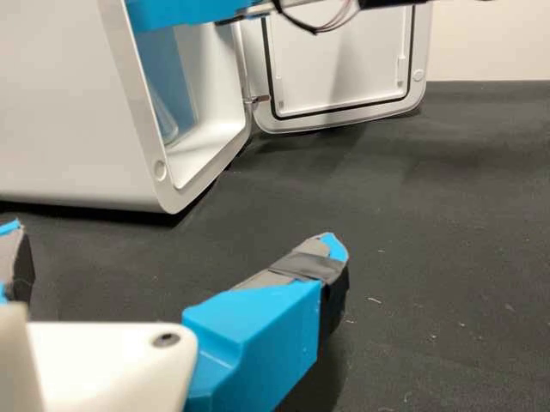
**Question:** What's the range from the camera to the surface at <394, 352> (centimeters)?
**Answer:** 22.8cm

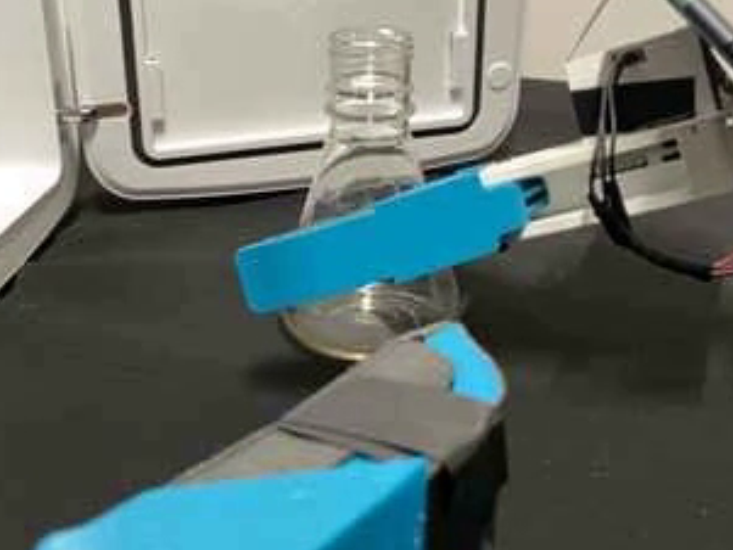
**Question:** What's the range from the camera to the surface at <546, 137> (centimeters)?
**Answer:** 73.8cm

